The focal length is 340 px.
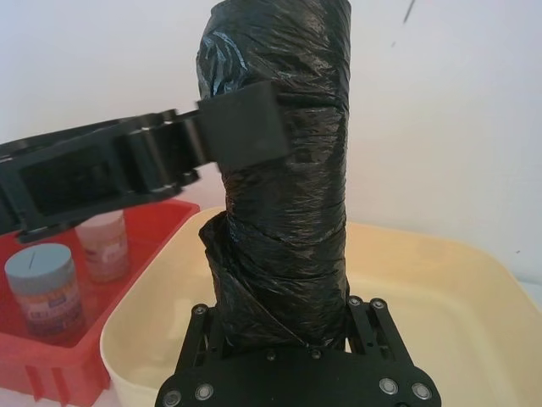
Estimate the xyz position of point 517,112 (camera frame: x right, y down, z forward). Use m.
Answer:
(0.285, -0.105, 0.384)

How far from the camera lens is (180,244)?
1.201ft

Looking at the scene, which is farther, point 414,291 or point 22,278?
point 414,291

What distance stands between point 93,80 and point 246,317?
46.5 cm

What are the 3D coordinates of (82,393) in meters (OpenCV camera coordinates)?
(-0.144, 0.145, 0.253)

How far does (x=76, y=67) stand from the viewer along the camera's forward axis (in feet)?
1.50

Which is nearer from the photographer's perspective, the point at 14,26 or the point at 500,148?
the point at 500,148

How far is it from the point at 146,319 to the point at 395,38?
39.5 cm

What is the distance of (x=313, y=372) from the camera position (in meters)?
0.10

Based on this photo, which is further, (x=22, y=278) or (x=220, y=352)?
(x=22, y=278)

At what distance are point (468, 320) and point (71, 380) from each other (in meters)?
0.40

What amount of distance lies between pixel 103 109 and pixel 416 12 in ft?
1.38

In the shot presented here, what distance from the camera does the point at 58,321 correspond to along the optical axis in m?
0.30

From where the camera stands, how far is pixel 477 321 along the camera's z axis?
377 millimetres

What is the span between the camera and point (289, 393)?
0.10m

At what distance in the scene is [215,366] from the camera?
0.11 meters

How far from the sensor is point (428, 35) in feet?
1.21
